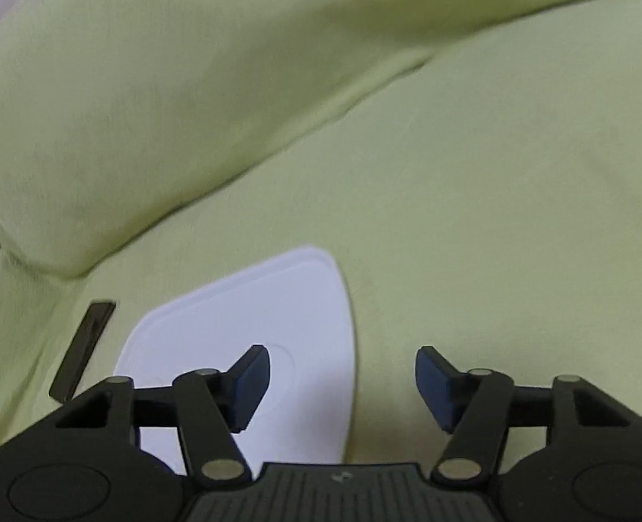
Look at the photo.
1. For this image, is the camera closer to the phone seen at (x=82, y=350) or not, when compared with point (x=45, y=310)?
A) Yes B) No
A
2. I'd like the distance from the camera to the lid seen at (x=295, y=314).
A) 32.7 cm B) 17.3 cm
A
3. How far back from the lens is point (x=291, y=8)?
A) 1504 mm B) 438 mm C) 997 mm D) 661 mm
B
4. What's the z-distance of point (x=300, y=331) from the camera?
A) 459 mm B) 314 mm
B
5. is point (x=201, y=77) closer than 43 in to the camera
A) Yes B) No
A
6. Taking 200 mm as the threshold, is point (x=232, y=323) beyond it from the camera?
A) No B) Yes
B
